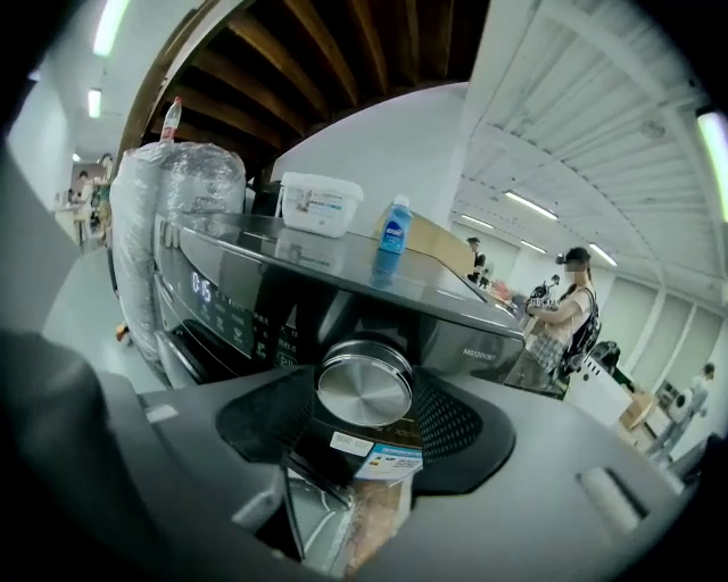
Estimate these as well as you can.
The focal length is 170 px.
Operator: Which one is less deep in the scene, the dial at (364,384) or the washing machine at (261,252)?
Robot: The dial
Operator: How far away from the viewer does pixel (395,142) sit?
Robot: 122.9 cm
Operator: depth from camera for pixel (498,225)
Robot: 458.0 cm
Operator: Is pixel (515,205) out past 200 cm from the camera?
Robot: Yes
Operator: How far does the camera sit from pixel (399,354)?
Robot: 10.0 cm
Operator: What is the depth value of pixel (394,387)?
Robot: 9.1 cm
